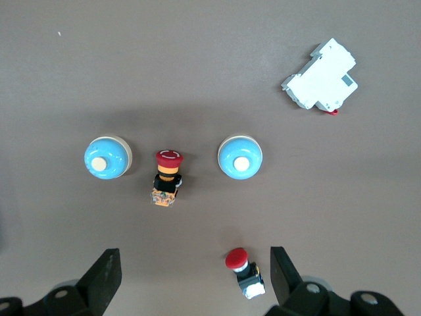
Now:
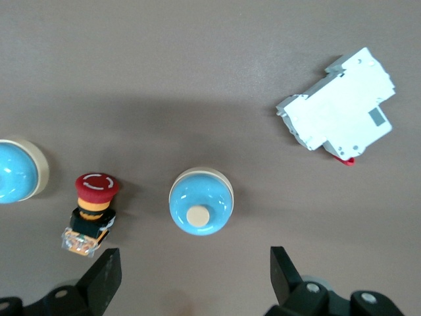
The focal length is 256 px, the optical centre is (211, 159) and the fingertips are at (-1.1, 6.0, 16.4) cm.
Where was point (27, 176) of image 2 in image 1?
[122, 158]
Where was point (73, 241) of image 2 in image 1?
[158, 198]
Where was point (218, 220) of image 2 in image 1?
[255, 165]
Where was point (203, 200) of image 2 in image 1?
[243, 154]
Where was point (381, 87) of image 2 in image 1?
[346, 61]
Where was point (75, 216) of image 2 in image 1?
[157, 180]
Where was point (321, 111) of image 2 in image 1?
[311, 82]
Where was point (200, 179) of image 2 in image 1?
[238, 141]
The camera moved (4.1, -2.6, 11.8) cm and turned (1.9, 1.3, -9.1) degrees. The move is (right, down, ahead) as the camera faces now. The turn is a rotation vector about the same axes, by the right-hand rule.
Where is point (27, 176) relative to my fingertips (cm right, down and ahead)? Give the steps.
In image 1: (122, 158)
Lens distortion: small
Corrected for the turn = (122, 158) rotated by (-1.9, -1.3, 9.1) degrees = (116, 152)
Parallax in x = 116 - 27 = 89 px
Pixels from centre = 116 - 211 = -95 px
Depth = (focal length × move right - pixels from centre × move ahead) / parallax = (256 × 4.1 - (-95) × 11.8) / 89 = (1049.6 - (-1121)) / 89 = 2170.6 / 89 = 24.4 cm
Right of the camera ≈ -17.8 cm
Down from the camera ≈ 1.7 cm
Offset = (right, down, depth) - fingertips = (-17.8, 1.7, 24.4) - (-1.1, 6.0, 16.4) = (-16.7, -4.3, 8.0) cm
Between the fingers? no
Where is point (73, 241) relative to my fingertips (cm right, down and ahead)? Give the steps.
In image 1: (158, 198)
Lens distortion: small
Corrected for the turn = (158, 198) rotated by (-1.9, -1.3, 9.1) degrees = (145, 197)
Parallax in x = 145 - 73 = 72 px
Pixels from centre = 145 - 211 = -66 px
Depth = (focal length × move right - pixels from centre × move ahead) / parallax = (256 × 4.1 - (-66) × 11.8) / 72 = (1049.6 - (-778.8)) / 72 = 1828.4 / 72 = 25.4 cm
Right of the camera ≈ -13.9 cm
Down from the camera ≈ 8.3 cm
Offset = (right, down, depth) - fingertips = (-13.9, 8.3, 25.4) - (-1.1, 6.0, 16.4) = (-12.8, 2.3, 9.0) cm
Between the fingers? no
